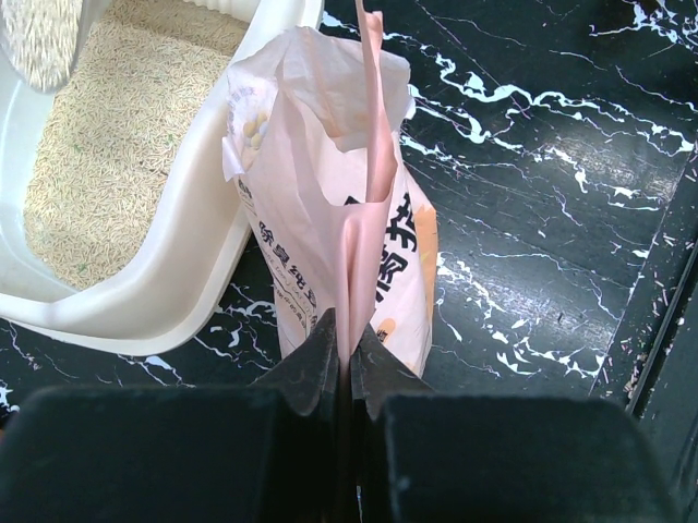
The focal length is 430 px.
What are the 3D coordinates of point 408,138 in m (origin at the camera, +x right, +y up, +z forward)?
(0.054, 0.119, 0.398)

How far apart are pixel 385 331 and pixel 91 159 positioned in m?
0.345

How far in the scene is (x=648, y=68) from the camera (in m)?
0.385

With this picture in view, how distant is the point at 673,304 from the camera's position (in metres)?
0.370

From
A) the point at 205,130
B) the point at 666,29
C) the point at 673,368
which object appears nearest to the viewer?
the point at 205,130

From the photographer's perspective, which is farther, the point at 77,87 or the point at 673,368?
the point at 77,87

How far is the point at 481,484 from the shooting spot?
0.030 meters

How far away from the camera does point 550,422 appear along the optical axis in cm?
3.3

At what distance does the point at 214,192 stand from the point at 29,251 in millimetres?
258

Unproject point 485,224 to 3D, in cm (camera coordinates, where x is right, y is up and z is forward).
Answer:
(12.2, 3.7, 38.4)

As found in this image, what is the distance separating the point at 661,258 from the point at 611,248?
0.045 m

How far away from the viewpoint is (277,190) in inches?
6.22

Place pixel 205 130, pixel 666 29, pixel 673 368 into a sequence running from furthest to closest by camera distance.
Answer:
pixel 666 29 → pixel 673 368 → pixel 205 130

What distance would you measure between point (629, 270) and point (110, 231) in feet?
1.540

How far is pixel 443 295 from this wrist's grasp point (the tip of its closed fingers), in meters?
0.247

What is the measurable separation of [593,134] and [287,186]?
347 mm

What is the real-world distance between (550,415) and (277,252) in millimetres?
143

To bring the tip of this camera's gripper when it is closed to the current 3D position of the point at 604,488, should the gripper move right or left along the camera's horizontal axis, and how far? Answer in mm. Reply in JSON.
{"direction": "right", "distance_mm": 20}

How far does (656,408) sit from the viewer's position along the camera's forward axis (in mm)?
357

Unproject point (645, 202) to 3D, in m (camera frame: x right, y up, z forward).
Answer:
(0.262, 0.056, 0.375)

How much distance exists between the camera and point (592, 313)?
0.370 metres

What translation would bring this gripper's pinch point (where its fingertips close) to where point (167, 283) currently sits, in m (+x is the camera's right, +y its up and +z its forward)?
(-0.117, 0.007, 0.126)

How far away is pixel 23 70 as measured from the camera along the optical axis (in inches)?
9.87

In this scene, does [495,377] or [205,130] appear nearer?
[205,130]

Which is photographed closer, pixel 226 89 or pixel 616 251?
pixel 226 89

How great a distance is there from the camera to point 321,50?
18.0 centimetres

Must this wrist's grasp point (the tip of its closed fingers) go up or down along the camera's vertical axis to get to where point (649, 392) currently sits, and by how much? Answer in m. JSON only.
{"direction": "down", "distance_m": 0.090}
